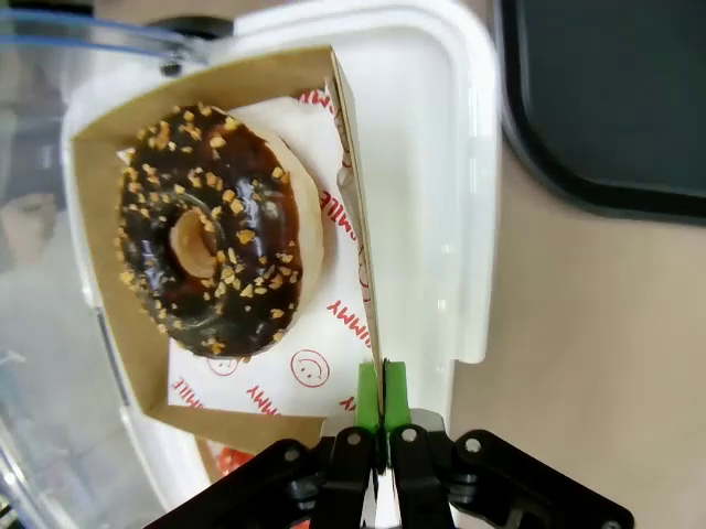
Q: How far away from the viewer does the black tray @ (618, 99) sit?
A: roughly 0.154 m
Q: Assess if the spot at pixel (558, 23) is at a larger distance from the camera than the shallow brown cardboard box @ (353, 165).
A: yes
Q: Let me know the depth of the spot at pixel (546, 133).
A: roughly 0.172 m
